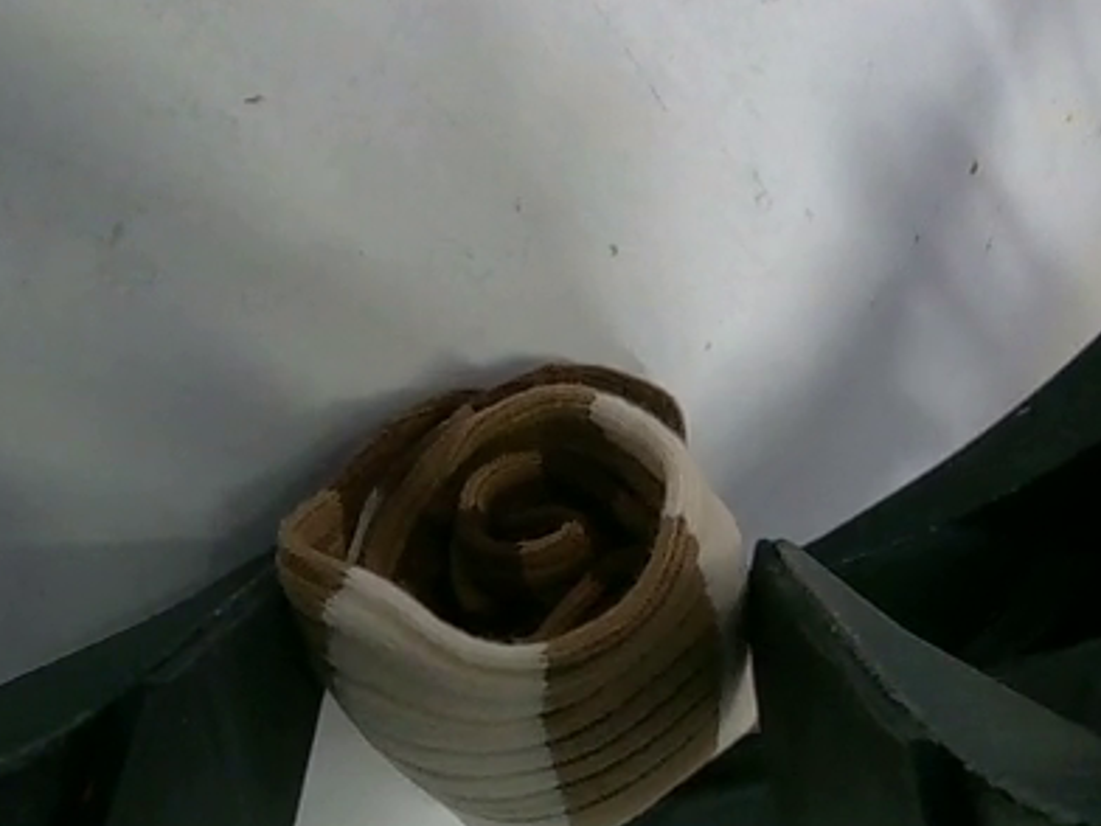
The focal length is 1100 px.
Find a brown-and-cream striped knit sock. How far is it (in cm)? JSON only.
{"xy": [518, 574], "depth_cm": 14.6}
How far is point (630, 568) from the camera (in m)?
0.149
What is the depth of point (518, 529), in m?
0.153
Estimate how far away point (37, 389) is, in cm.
11.7
